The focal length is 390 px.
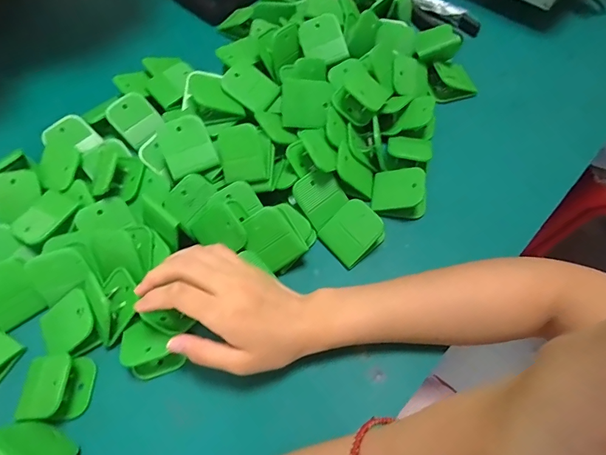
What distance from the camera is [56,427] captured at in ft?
1.041

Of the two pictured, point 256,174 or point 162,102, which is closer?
point 256,174

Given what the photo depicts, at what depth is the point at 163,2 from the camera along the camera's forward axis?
1.827 ft

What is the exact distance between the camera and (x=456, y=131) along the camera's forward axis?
2.589 feet

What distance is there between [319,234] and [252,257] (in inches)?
2.77

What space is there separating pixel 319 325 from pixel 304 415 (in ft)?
0.256

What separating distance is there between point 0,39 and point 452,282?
0.648 metres

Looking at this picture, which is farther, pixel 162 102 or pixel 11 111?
pixel 11 111

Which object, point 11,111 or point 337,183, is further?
point 11,111

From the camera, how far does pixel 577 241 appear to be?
1.247 meters

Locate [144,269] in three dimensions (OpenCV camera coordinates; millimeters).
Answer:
(-141, 37, 354)

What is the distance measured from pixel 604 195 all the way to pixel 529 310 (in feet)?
2.133

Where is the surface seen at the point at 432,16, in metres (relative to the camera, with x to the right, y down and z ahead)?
(0.182, -0.295, 0.538)

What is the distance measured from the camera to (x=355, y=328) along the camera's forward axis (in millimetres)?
308

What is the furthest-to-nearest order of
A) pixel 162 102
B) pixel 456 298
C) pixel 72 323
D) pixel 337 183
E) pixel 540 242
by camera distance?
1. pixel 540 242
2. pixel 162 102
3. pixel 337 183
4. pixel 72 323
5. pixel 456 298

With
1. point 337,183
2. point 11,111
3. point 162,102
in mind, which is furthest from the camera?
point 11,111

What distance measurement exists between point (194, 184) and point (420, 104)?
0.847ft

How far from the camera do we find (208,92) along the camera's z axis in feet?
1.324

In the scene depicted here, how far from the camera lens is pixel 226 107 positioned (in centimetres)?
40.5

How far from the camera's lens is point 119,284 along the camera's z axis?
1.137ft

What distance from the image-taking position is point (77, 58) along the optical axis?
1.805 ft

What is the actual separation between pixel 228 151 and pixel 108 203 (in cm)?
12.5

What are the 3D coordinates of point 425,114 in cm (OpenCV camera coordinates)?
(13.6, -12.5, 42.5)
